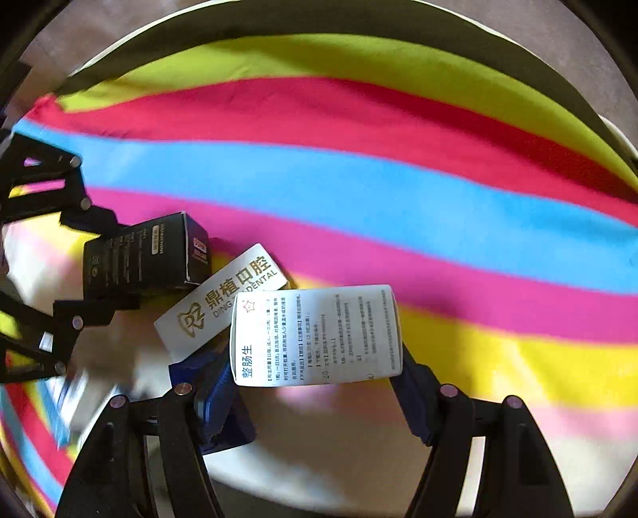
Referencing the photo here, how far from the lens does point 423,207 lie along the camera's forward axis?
132mm

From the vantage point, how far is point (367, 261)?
0.122 metres

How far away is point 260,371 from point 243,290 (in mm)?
41

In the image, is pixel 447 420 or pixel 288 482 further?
pixel 288 482

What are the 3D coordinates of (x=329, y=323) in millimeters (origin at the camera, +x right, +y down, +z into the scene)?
(5, 20, 96)

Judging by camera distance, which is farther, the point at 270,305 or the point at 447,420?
the point at 270,305

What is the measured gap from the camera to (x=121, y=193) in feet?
0.482

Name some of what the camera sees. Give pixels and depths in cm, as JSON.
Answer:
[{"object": "white medicine box", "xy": [315, 335], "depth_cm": 9.5}]

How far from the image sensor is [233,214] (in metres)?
0.133

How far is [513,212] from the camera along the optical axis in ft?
0.418

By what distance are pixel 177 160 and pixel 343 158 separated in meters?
0.127

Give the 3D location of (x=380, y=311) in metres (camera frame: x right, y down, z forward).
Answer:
(0.026, 0.016, 0.098)

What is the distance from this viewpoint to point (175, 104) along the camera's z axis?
0.168 meters

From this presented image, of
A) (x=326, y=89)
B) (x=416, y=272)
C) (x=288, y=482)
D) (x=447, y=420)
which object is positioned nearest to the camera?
(x=447, y=420)

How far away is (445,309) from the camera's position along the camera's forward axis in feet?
0.367

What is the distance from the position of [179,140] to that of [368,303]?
0.198 m

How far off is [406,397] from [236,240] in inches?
4.46

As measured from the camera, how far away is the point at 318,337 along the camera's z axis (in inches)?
3.72
